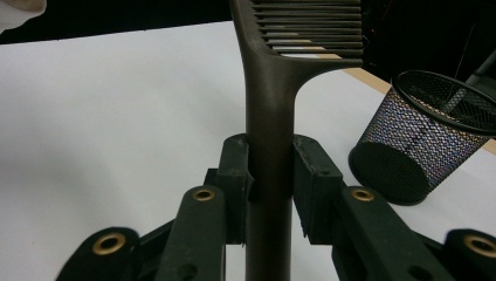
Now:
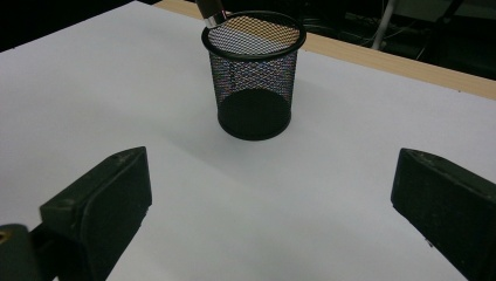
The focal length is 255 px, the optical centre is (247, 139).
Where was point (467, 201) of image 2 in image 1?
on the gripper
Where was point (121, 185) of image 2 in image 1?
on the gripper
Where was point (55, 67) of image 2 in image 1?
[181, 59]
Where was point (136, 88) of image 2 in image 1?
hidden
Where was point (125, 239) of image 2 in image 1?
on the gripper
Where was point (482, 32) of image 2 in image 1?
out of view
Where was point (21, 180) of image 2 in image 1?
[152, 167]
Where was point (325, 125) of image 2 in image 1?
[468, 212]
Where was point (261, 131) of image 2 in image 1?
[406, 198]
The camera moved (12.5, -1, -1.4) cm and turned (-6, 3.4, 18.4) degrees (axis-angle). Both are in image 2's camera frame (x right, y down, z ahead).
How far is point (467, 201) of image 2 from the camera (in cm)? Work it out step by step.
In image 1: it moves with the camera, so can't triangulate
Depth by eye ≈ 6.4 cm
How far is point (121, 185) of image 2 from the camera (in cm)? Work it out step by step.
In image 1: it moves with the camera, so can't triangulate
Depth by eye ≈ 6.8 cm
